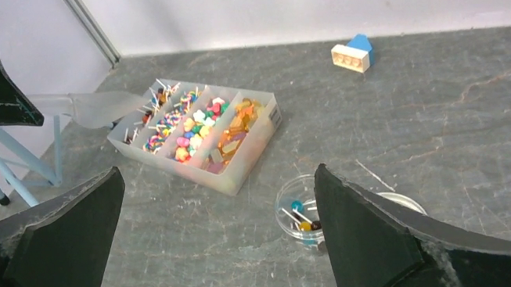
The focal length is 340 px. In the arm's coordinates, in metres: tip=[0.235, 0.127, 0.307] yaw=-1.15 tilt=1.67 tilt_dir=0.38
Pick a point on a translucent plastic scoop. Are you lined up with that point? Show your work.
Translucent plastic scoop: at (97, 108)
Going straight down, the gripper lands: below the picture
Gap right in the picture ≈ -0.218 m
Gap up in the picture ≈ 0.253 m
Picture right, in the arm's axes = (cos(yaw), sin(yaw)) = (cos(-1.15), sin(-1.15)) = (0.408, -0.913)
Picture up, in the arm's axes = (-sin(yaw), cos(yaw)) = (0.913, 0.408)
Move = gap right × picture right + gap up × picture up = -0.218 × (0.408, -0.913) + 0.253 × (0.913, 0.408) = (0.142, 0.302) m
Goal = tip + move = (0.235, 0.127) + (0.142, 0.302) = (0.377, 0.429) m
Length of the move = √(0.142² + 0.302²) = 0.334 m
Lined up (within 0.02 m)? 0.334 ≥ 0.02, so no
